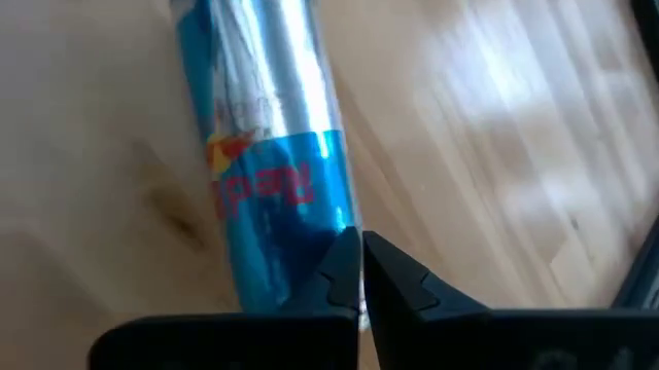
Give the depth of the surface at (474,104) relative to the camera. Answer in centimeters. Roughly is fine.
22cm

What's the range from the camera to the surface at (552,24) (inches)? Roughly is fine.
11in

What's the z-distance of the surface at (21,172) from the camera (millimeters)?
115mm

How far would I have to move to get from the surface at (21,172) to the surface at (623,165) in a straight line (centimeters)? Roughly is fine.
42cm

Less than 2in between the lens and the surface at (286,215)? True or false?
false

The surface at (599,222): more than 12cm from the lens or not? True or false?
true

